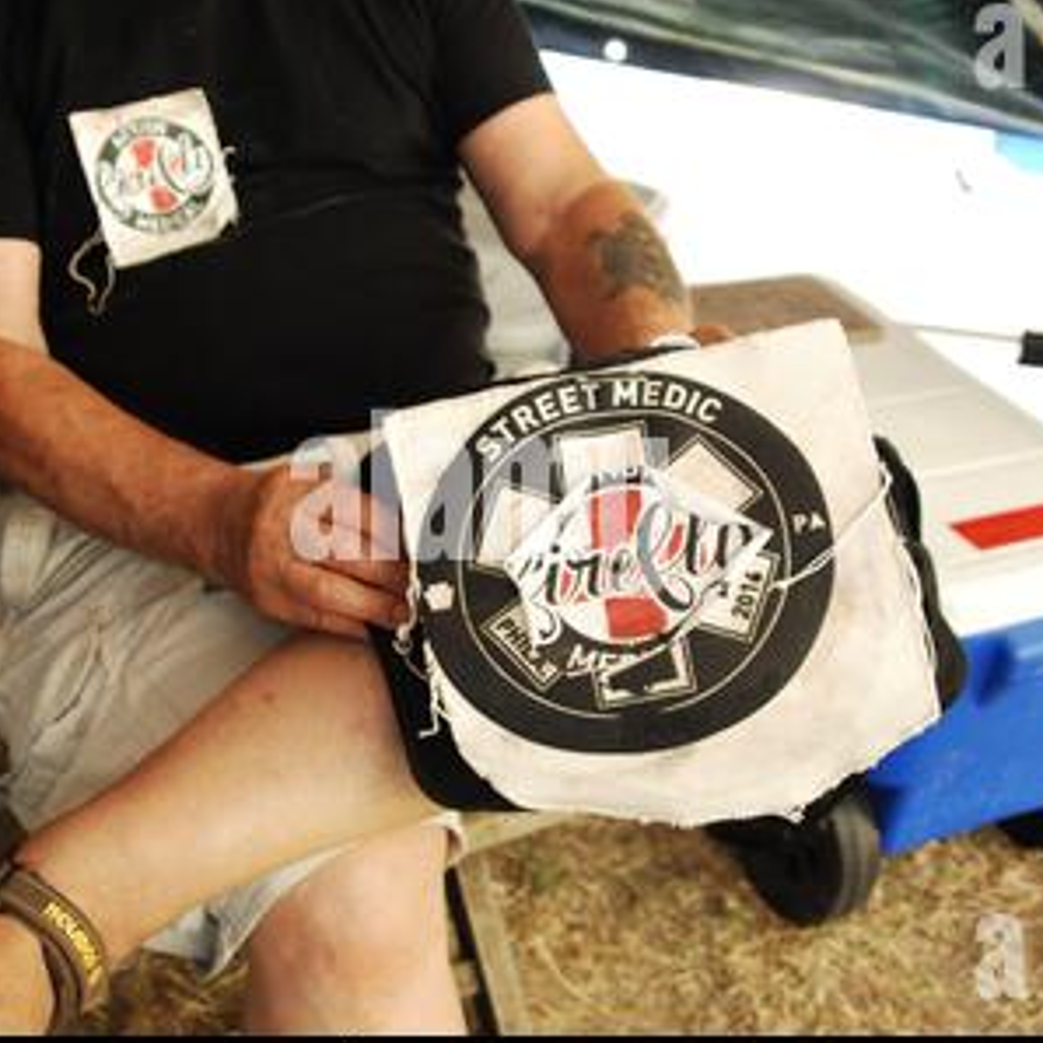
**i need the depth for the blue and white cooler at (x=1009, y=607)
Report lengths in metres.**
1.694

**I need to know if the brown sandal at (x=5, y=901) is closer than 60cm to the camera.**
no

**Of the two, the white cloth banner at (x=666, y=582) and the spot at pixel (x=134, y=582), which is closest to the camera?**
white cloth banner at (x=666, y=582)

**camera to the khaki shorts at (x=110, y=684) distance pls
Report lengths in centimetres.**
145.2

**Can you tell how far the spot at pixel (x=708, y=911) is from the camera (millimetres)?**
2017

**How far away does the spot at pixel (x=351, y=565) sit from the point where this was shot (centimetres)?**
130.9

